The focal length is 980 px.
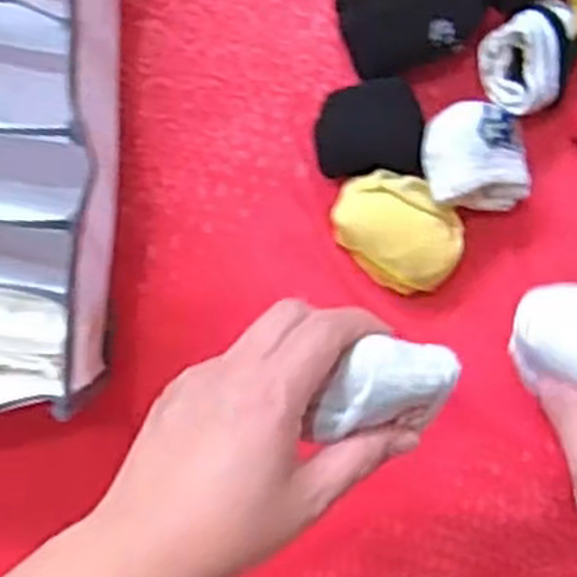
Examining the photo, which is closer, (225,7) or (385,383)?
(385,383)

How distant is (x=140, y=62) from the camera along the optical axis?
0.61m

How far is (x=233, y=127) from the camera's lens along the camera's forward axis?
618mm

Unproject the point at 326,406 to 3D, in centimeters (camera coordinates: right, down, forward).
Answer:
(1.8, 5.4, 45.6)

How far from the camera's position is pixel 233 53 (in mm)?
615

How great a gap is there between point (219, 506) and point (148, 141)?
27.7 cm

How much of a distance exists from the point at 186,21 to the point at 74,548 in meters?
0.34

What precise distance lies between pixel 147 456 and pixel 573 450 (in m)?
0.19

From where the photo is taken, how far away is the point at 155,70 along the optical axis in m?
0.61

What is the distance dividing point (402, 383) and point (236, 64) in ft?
0.89

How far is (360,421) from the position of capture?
0.45 meters

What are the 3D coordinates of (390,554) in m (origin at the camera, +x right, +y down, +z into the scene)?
(0.067, 0.172, 0.645)

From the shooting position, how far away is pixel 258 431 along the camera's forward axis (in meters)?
0.42

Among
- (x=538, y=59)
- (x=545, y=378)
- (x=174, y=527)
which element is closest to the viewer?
(x=174, y=527)

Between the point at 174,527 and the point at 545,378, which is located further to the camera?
the point at 545,378

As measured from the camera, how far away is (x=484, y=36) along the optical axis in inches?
22.99

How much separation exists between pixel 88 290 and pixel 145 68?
159 mm

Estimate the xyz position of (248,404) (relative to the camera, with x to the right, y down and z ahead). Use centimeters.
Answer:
(-1.6, 4.9, 41.9)

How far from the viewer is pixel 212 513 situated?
1.349ft

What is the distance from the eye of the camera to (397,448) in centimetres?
46.1

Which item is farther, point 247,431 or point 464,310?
point 464,310

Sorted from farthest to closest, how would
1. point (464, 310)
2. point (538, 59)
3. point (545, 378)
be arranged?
1. point (464, 310)
2. point (538, 59)
3. point (545, 378)

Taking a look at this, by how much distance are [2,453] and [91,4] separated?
0.29 m
